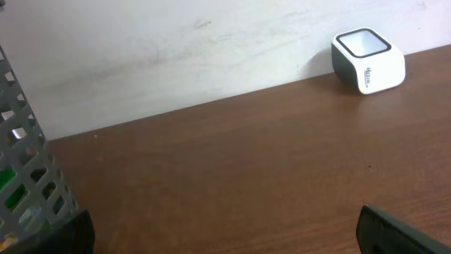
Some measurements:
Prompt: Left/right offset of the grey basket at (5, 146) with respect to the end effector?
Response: 7.6 inches to the left

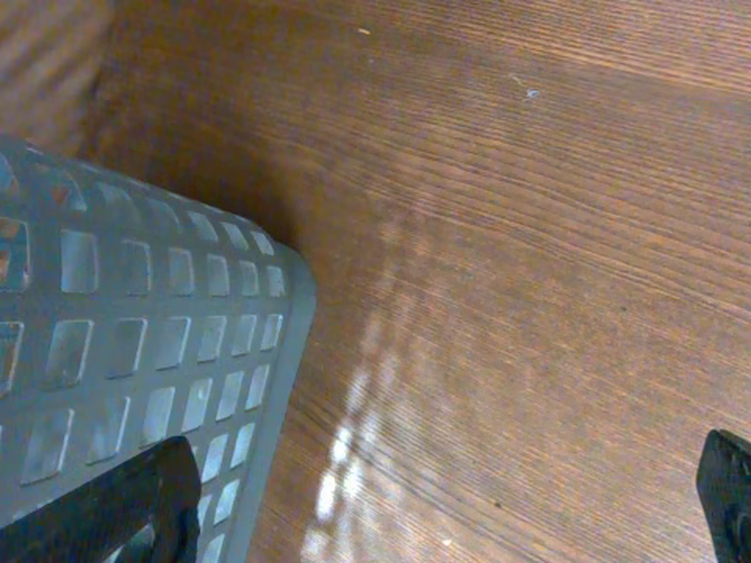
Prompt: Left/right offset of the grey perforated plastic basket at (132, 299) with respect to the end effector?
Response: 5.0 inches to the left

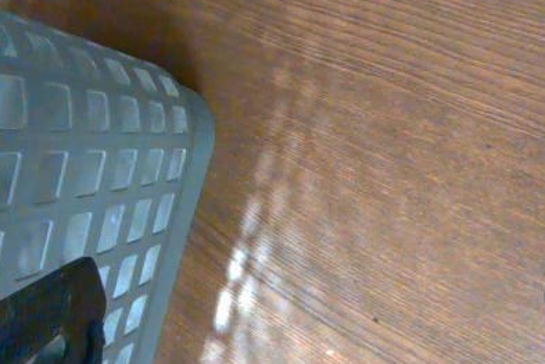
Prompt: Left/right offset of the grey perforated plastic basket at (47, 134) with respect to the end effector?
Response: 4.9 inches to the left

